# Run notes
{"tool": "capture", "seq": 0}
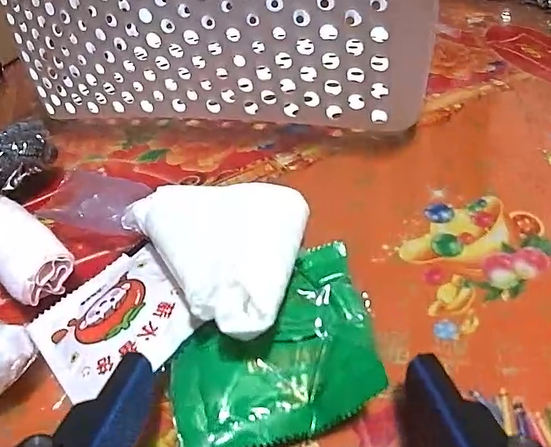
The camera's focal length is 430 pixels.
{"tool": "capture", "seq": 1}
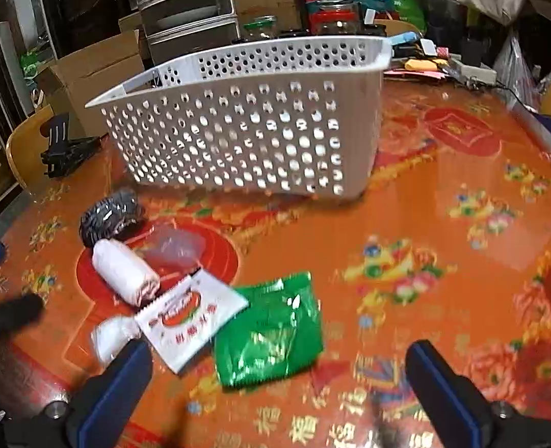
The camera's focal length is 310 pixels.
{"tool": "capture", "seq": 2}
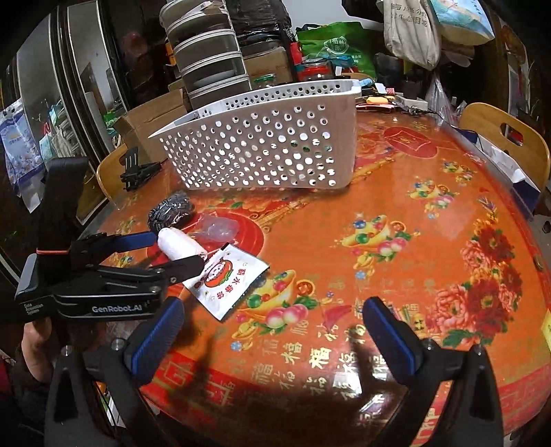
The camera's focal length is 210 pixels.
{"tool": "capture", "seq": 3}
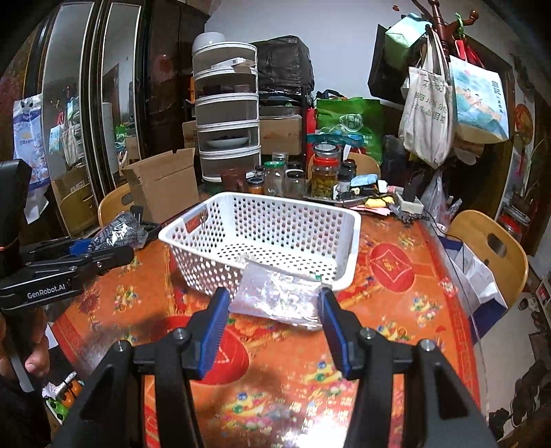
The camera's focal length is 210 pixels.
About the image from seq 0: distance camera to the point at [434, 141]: 22.5 cm.
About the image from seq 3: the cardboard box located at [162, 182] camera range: 54.8 cm.
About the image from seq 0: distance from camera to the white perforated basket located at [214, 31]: 19.9 cm.
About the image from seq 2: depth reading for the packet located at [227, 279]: 17.9 cm.
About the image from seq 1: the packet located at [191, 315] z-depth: 18.9 cm.
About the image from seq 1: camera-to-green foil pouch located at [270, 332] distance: 16.9 cm.
